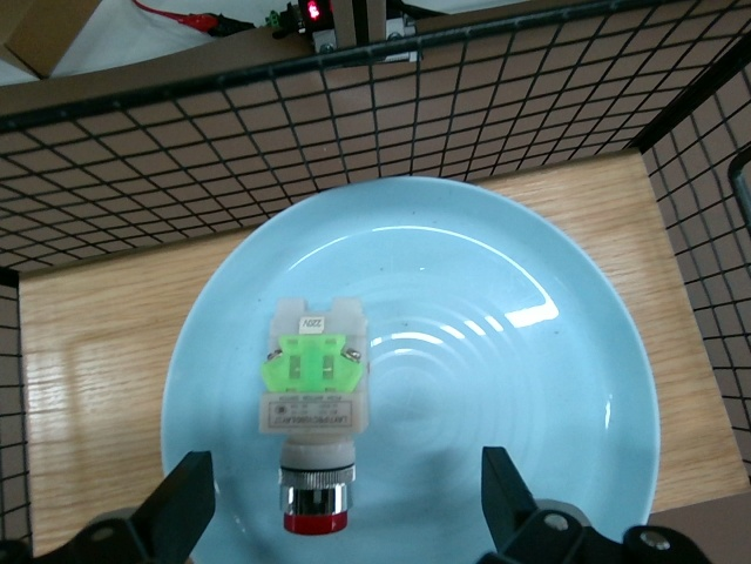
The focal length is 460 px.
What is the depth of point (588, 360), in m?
0.19
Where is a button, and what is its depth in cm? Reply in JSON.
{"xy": [316, 401], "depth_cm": 15.9}
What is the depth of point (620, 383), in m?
0.18
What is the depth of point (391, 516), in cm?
18.1
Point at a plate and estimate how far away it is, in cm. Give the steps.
Location: (503, 388)
Endpoints: (169, 370), (650, 370)
Apparent size = 650 - 169 = 481 px
Real size ≈ 18.4 cm
Depth = focal length × real size / apparent size = 460 × 18.4 / 481 = 17.6 cm
